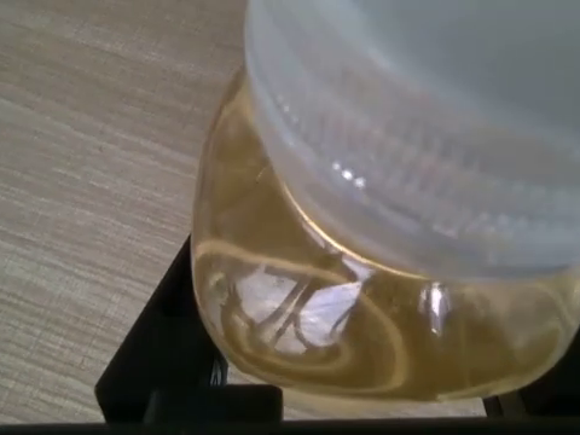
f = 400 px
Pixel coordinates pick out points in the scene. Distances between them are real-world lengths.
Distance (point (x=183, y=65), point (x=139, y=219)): 4 inches
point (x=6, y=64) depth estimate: 9 inches
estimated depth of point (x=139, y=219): 8 inches
